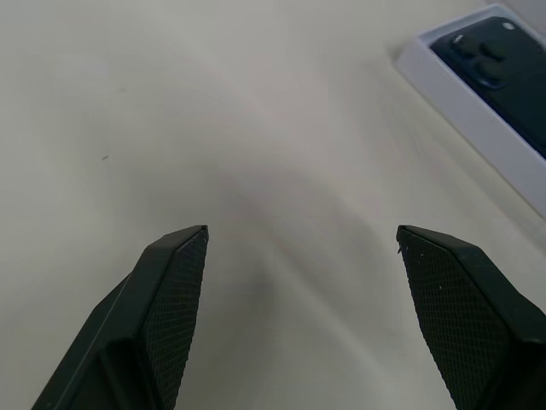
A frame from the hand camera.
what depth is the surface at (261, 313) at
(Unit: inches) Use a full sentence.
The camera depth at the surface at (261, 313) is 4.5 inches.
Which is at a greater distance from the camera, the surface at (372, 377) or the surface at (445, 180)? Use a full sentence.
Between the surface at (372, 377) and the surface at (445, 180), the greater distance from the camera belongs to the surface at (445, 180).
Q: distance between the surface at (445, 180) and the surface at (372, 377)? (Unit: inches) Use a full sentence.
The actual distance between the surface at (445, 180) and the surface at (372, 377) is close to 4.0 inches.
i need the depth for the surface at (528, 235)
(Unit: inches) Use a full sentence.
Seen from the camera, the surface at (528, 235) lies at a depth of 6.4 inches.
